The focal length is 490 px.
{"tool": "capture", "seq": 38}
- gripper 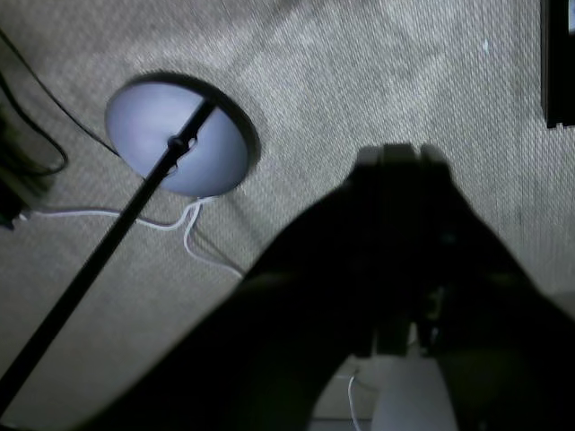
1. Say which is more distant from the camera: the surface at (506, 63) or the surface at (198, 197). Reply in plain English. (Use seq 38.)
In terms of distance to the camera, between the surface at (506, 63) and the surface at (198, 197) the larger belongs to the surface at (198, 197).
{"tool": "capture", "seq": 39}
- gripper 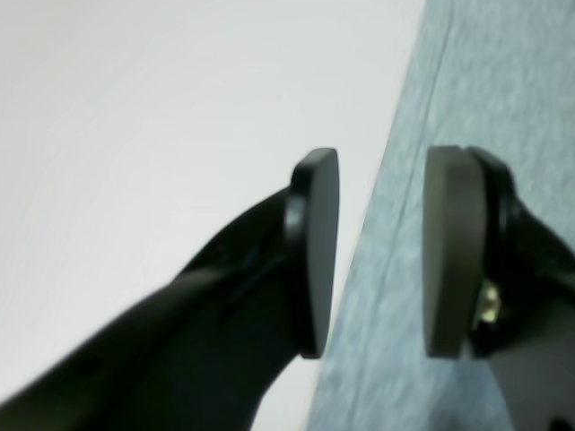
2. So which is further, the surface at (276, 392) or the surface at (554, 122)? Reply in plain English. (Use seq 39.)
Comparing how far the surface at (276, 392) and the surface at (554, 122) are from the camera, the farther is the surface at (554, 122).
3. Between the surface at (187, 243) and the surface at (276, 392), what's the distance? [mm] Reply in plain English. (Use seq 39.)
From the surface at (187, 243) to the surface at (276, 392) it is 91 mm.
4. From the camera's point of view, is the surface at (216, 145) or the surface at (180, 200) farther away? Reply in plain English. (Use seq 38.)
Comparing the surface at (180, 200) with the surface at (216, 145), the object at greater depth is the surface at (180, 200).
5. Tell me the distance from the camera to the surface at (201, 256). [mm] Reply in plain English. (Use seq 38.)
The surface at (201, 256) has a depth from the camera of 1253 mm.
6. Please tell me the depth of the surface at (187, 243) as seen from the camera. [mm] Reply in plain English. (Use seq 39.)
Measured from the camera, the surface at (187, 243) is 279 mm away.
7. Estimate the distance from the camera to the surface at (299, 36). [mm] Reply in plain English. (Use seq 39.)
Relative to the camera, the surface at (299, 36) sits at a depth of 335 mm.
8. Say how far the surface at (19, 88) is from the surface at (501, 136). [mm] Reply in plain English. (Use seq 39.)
The distance of the surface at (19, 88) from the surface at (501, 136) is about 292 mm.
